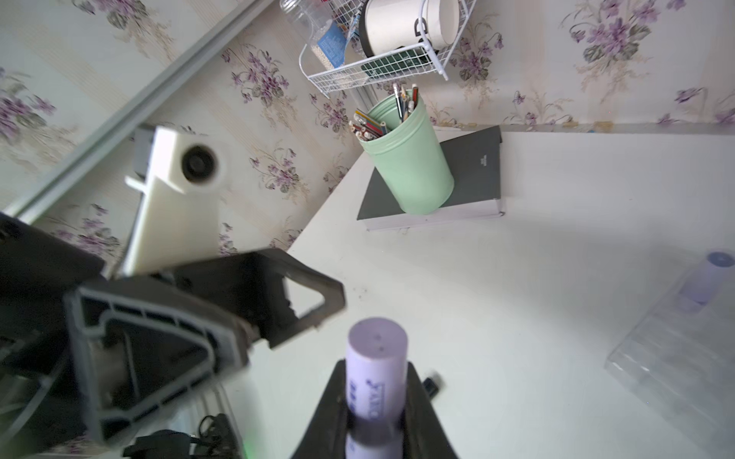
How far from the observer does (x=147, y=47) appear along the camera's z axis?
1.521 feet

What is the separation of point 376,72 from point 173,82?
1.234 feet

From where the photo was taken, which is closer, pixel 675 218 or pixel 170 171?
pixel 170 171

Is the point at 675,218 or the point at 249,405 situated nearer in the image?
the point at 675,218

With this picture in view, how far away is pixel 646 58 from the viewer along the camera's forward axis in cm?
35.5

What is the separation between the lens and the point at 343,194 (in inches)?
26.85

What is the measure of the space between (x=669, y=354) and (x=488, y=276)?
0.585 feet

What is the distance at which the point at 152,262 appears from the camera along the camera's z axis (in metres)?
0.153

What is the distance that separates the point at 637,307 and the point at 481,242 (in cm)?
18.3

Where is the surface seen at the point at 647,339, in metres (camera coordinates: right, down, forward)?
(0.280, 0.105, 0.259)

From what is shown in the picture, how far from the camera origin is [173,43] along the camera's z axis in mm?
483

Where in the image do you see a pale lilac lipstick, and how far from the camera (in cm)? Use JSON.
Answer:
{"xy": [376, 365], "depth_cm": 6.5}

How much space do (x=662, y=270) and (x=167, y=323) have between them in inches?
17.40

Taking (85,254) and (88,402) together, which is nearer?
(88,402)

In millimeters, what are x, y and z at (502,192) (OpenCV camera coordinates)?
(227, -57, 442)

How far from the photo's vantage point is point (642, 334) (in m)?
0.263

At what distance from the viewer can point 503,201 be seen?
1.410ft

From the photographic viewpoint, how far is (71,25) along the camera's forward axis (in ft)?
1.330
